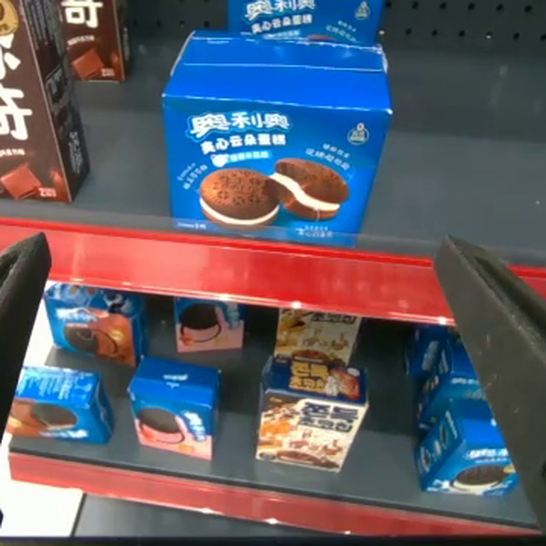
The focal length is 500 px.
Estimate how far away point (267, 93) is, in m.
0.248
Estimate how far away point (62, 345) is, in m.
0.713
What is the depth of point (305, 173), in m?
0.267
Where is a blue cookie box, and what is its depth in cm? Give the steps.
Pixel: (252, 114)
Endpoints: (166, 128), (380, 147)
Span in pixels = √((380 − 166)² + (147 − 128)²) = 215 px
Physical span ≈ 11.0 cm
Distance = focal length × physical span / span in pixels = 500 × 11.0 / 215 = 25.6 cm
